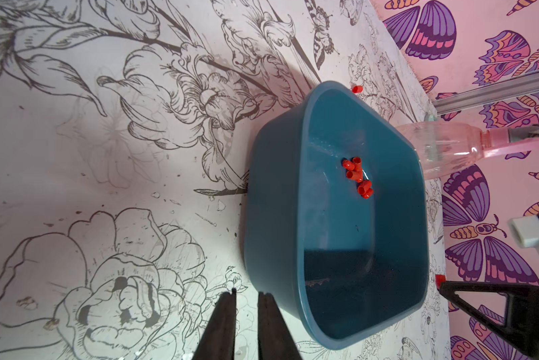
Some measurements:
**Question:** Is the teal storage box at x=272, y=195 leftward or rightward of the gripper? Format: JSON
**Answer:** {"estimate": "right"}

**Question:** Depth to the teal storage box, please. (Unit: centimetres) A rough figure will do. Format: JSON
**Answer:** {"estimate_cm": 15}

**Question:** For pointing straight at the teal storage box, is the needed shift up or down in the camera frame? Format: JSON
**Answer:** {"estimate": "up"}

